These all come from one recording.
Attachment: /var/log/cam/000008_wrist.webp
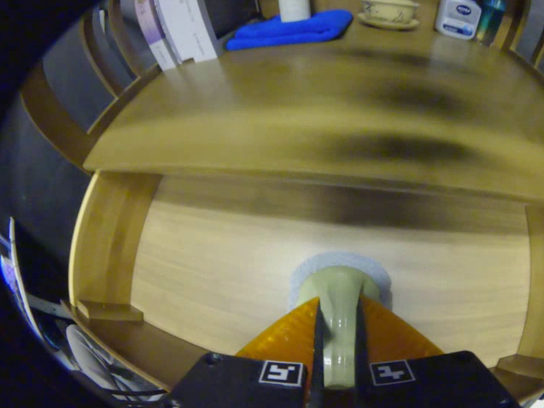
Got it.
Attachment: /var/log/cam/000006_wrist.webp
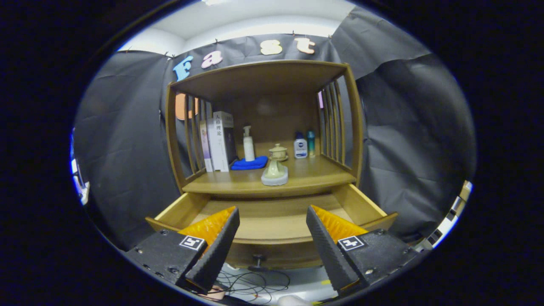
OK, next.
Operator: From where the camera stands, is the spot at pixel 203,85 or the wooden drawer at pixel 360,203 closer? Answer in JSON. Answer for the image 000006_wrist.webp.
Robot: {"estimate": "wooden drawer at pixel 360,203"}
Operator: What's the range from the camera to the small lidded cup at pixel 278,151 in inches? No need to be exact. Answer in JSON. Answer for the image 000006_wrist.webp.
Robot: {"estimate_in": 24}
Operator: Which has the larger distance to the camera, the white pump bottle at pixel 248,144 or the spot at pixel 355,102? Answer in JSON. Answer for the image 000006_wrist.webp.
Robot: {"estimate": "white pump bottle at pixel 248,144"}
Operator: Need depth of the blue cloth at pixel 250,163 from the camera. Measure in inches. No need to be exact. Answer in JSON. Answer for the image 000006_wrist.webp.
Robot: {"estimate_in": 22}
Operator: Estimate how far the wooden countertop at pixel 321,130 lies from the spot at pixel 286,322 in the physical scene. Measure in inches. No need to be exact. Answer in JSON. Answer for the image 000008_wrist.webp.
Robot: {"estimate_in": 5}
